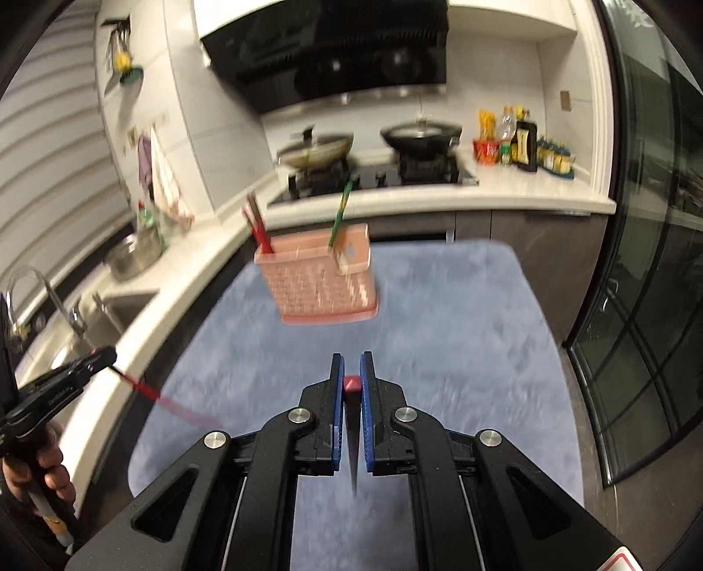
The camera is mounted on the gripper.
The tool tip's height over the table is 22.7 centimetres.
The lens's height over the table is 33.5 centimetres.
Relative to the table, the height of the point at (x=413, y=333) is 0.0 centimetres.
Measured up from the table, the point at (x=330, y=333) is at 0.0 centimetres.
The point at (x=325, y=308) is 3.0 centimetres above the table.
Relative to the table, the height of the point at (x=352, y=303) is 3.5 centimetres.
